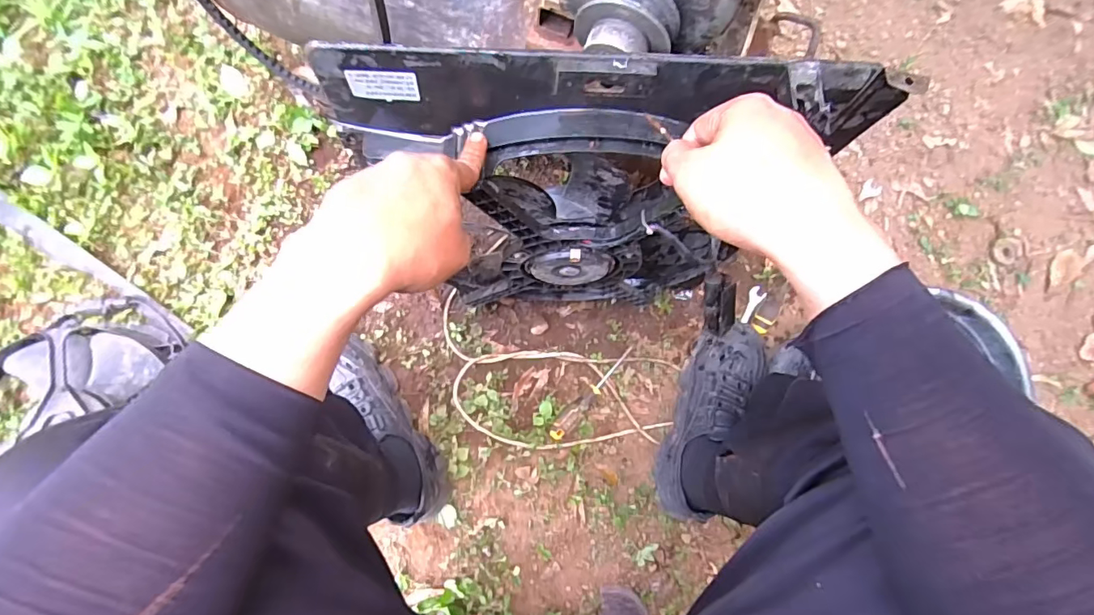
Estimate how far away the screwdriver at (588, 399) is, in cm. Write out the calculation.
Edges: (632, 347), (551, 437)
Actual size across the line of sight ~ 18.6 cm
Size in pixels = sqrt((632 - 551)**2 + (437 - 347)**2) = 121 px
Focal length ~ 500 px
Depth = focal length * actual size / size in pixels = 500 * 18.6 / 121 = 76.9 cm
